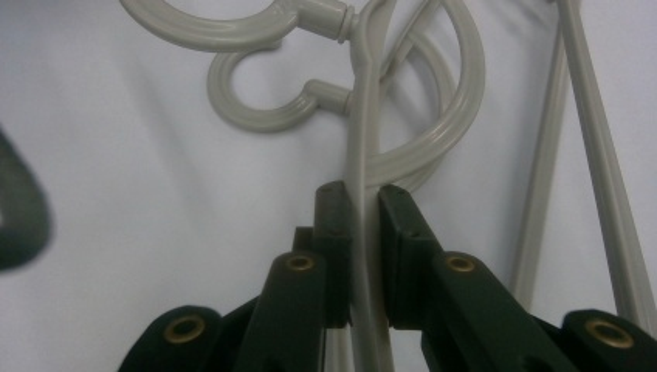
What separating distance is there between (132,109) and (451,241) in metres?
0.177

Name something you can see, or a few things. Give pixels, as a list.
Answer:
- grey hanger (364, 117)

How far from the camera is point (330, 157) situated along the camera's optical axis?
0.175m

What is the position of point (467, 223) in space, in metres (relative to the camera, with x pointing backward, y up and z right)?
(-0.168, -0.018, 0.070)

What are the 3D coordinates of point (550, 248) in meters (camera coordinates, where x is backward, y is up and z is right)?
(-0.166, -0.030, 0.112)

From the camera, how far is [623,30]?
0.218 metres

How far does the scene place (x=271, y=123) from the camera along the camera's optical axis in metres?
0.173

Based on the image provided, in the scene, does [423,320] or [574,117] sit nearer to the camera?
[423,320]

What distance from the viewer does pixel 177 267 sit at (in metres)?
0.153

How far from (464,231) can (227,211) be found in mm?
117

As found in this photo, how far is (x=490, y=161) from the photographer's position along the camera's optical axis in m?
0.180

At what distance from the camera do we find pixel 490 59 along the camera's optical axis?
0.665 feet

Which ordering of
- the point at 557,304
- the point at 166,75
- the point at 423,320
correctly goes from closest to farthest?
the point at 423,320 < the point at 557,304 < the point at 166,75

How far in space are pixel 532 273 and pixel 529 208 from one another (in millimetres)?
32

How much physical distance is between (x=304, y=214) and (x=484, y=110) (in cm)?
11.8

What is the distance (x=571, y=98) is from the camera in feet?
0.653

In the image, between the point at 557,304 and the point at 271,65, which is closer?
the point at 557,304

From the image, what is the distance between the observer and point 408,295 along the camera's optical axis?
2.94 inches
